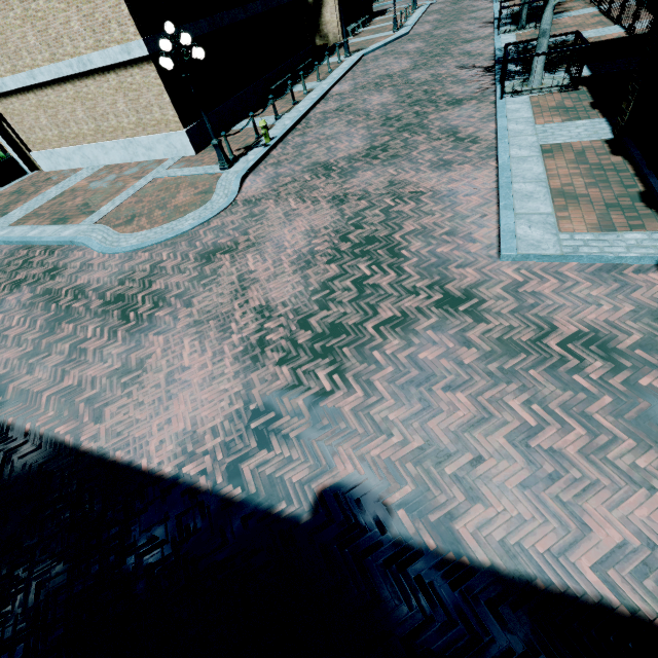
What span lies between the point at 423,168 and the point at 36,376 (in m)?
9.63

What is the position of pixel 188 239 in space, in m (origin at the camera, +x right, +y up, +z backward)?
(-3.63, 2.32, -8.50)

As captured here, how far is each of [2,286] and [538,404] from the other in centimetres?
1238

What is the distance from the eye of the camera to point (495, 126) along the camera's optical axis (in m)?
9.39

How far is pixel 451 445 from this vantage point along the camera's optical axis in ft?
12.3

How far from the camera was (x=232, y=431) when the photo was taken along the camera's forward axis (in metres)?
4.43

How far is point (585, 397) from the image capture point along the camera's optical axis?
381 cm

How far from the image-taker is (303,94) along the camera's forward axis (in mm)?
16094

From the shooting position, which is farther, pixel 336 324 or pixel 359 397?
pixel 336 324

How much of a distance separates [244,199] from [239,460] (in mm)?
7657

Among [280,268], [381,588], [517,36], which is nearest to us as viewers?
[381,588]

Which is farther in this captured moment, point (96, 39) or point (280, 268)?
point (96, 39)

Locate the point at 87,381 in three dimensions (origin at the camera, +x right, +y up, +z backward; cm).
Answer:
(-414, -91, -564)

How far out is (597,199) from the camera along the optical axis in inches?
237

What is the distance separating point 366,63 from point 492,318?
2061 cm

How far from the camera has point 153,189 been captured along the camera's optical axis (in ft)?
36.7

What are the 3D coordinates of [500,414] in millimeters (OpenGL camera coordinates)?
(2013, -1010, -3869)

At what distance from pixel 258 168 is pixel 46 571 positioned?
1089 centimetres

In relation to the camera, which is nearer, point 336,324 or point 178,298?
point 336,324

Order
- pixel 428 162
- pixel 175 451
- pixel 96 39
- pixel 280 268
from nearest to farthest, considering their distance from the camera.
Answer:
pixel 175 451 → pixel 280 268 → pixel 428 162 → pixel 96 39

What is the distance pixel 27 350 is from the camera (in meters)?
6.62

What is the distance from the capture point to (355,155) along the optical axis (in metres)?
10.0

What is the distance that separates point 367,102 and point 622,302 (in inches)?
510
